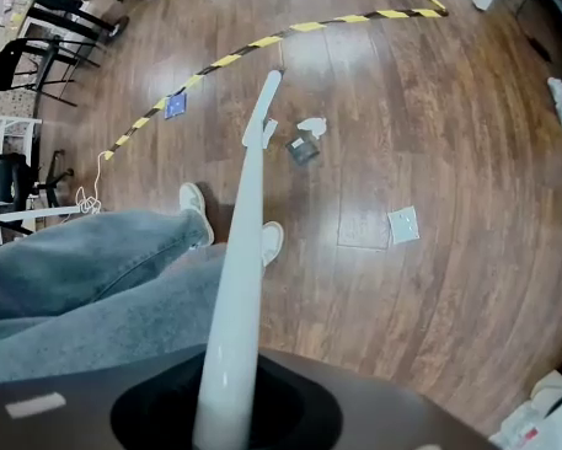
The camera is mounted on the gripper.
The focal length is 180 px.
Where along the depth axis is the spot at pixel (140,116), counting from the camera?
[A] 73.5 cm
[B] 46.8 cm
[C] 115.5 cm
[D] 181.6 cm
[A] 73.5 cm
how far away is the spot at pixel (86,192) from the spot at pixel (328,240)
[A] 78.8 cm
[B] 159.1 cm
[B] 159.1 cm
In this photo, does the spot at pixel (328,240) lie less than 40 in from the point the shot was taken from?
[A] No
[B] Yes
[B] Yes
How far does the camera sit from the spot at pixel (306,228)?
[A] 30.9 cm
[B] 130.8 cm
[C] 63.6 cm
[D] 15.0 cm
[C] 63.6 cm
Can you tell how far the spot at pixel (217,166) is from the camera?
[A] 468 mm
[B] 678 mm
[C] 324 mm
[B] 678 mm
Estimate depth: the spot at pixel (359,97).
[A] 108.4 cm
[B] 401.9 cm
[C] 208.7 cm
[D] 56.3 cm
[D] 56.3 cm
